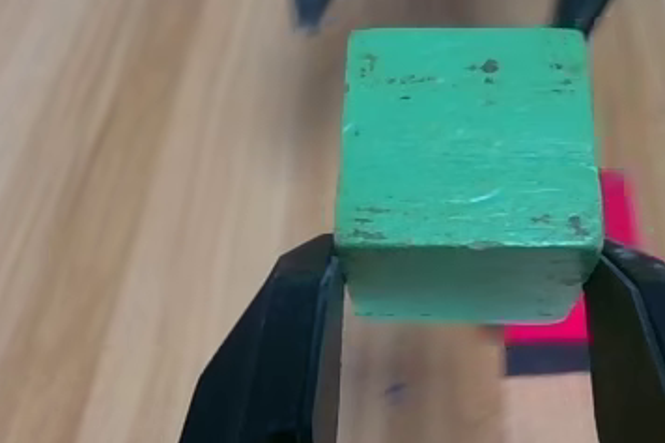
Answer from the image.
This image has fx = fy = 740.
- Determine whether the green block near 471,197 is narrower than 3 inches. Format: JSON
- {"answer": true}
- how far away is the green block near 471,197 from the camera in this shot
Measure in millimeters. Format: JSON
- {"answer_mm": 106}
